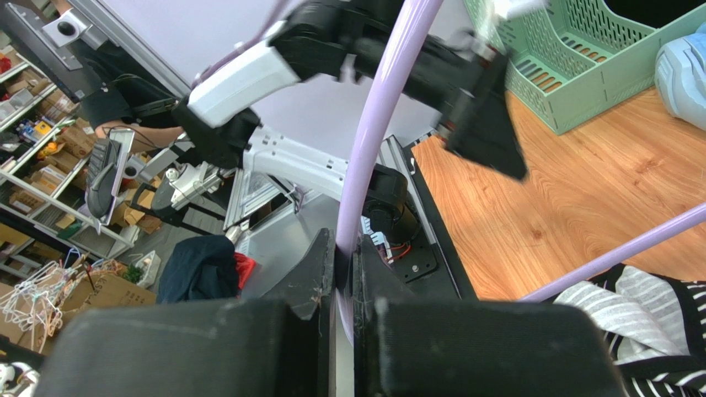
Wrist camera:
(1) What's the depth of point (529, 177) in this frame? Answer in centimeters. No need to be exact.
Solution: 58 cm
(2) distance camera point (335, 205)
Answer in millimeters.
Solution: 840 mm
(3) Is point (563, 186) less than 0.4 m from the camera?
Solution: no
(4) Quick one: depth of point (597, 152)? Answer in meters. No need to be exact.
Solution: 0.54 m
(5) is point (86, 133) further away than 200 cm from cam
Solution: yes
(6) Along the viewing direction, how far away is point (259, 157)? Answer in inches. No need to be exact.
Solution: 21 in
